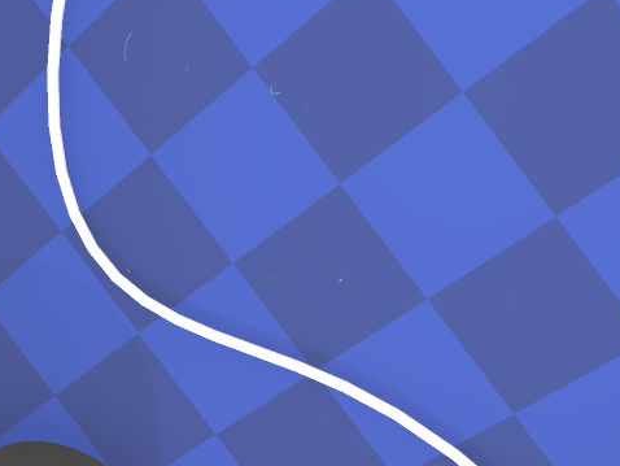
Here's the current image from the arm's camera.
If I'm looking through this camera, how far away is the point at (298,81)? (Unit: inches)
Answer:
9.4 in
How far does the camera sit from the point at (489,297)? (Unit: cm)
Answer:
24.4 cm
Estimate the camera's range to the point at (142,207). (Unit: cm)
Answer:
26.3 cm
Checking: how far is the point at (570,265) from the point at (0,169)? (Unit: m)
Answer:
0.230 m
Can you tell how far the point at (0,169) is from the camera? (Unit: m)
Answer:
0.272 m
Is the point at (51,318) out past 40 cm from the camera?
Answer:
no
